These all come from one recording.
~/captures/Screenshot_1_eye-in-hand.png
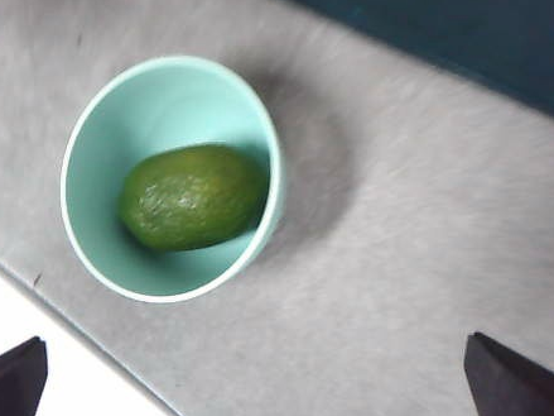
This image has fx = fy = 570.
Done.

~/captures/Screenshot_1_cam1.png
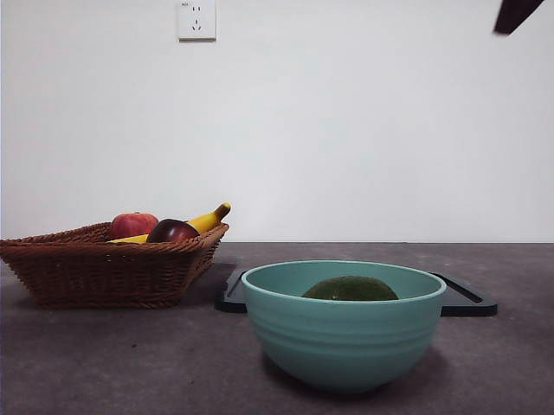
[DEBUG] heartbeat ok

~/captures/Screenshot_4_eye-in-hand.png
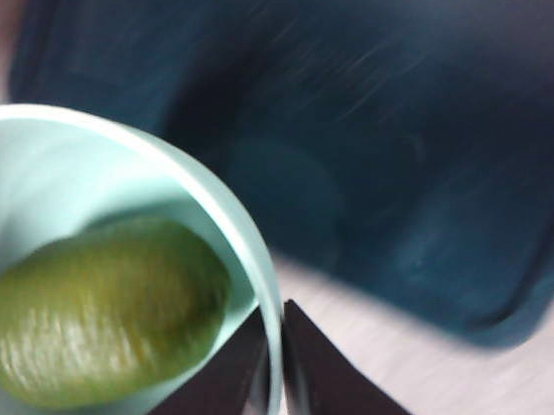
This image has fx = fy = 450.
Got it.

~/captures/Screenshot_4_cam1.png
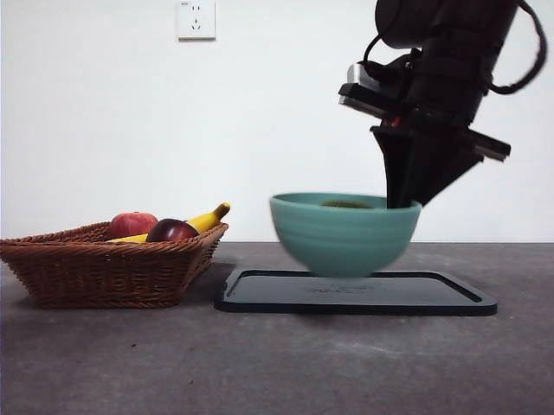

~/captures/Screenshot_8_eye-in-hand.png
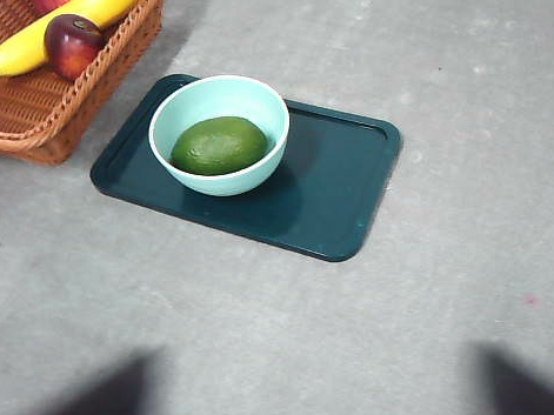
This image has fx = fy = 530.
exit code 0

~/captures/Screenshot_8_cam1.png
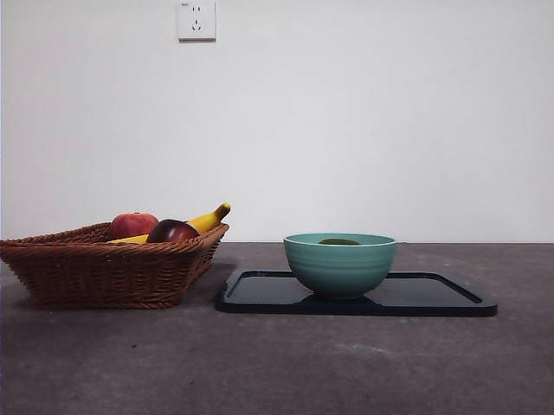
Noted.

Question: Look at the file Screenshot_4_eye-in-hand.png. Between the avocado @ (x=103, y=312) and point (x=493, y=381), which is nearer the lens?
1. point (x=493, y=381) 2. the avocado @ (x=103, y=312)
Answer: 2.

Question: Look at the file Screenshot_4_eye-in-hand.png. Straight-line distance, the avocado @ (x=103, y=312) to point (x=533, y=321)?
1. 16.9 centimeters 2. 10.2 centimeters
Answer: 1.

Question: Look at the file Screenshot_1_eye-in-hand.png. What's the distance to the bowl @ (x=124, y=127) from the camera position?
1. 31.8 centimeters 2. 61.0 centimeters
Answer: 1.

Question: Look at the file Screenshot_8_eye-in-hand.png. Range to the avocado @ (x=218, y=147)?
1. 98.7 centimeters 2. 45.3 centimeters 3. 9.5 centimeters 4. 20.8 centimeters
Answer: 2.

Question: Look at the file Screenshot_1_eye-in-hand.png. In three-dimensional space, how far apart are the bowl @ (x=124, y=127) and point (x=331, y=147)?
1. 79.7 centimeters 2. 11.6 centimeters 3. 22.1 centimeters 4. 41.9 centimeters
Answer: 2.

